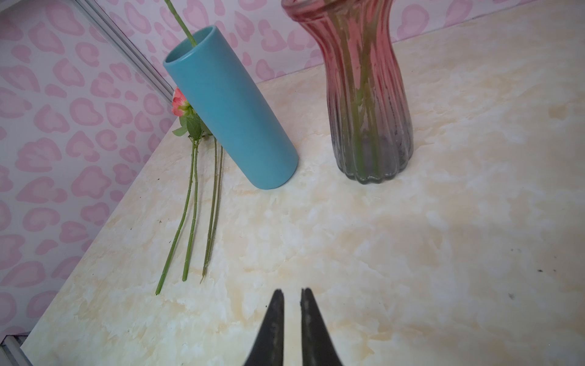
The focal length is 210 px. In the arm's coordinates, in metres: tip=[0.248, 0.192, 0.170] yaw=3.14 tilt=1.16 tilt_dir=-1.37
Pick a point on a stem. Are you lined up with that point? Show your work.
Stem: at (171, 252)
Going straight down, the gripper lands at: (355, 327)
Gap right in the image ≈ -0.308 m
Gap up in the image ≈ 0.121 m
Image right, in the arm's axes = (cos(yaw), sin(yaw)) = (cos(3.14), sin(3.14)) = (-1.000, 0.002)
Image up, in the arm's axes = (-sin(yaw), cos(yaw)) = (-0.002, -1.000)
Move = gap right × image right + gap up × image up = -0.308 × (-1.000, 0.002) + 0.121 × (-0.002, -1.000) = (0.308, -0.122) m
New position = tip + move = (0.248, 0.192) + (0.308, -0.122) = (0.556, 0.070) m
Length of the move = √(0.308² + (-0.122)²) = 0.331 m
Lined up (within 0.02 m)? 0.331 ≥ 0.02, so no
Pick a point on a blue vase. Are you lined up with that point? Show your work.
Blue vase: at (208, 73)
Going straight down, the gripper lands at: (355, 327)
Gap right in the image ≈ -0.076 m
Gap up in the image ≈ 0.203 m
Image right, in the arm's axes = (cos(yaw), sin(yaw)) = (cos(3.14), sin(3.14)) = (-1.000, 0.002)
Image up, in the arm's axes = (-sin(yaw), cos(yaw)) = (-0.002, -1.000)
Move = gap right × image right + gap up × image up = -0.076 × (-1.000, 0.002) + 0.203 × (-0.002, -1.000) = (0.076, -0.203) m
New position = tip + move = (0.248, 0.192) + (0.076, -0.203) = (0.324, -0.011) m
Length of the move = √(0.076² + (-0.203)²) = 0.217 m
Lined up (within 0.02 m)? 0.217 ≥ 0.02, so no
